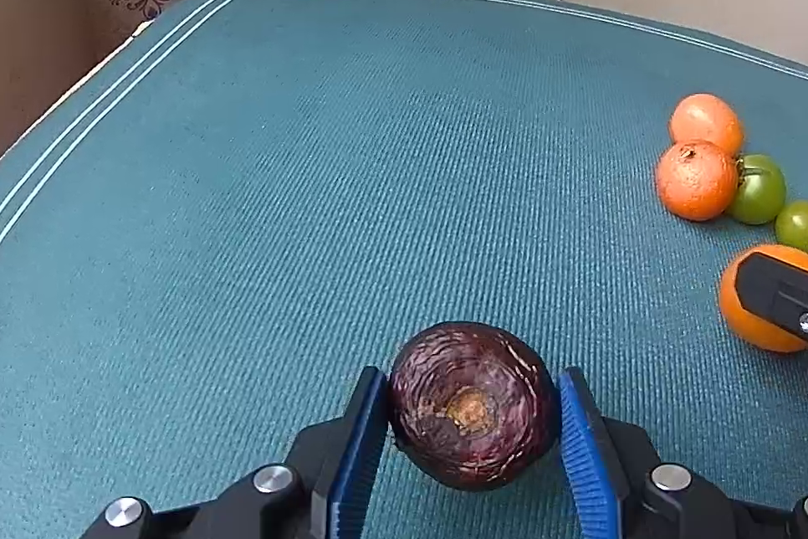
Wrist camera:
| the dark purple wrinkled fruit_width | 3.8 centimeters |
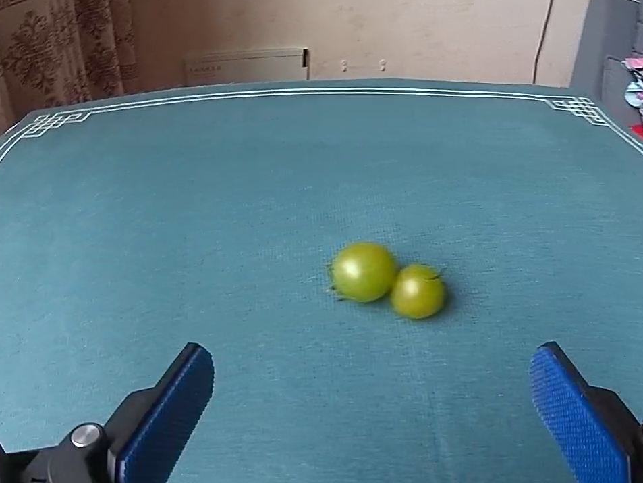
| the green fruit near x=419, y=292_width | 2.9 centimeters |
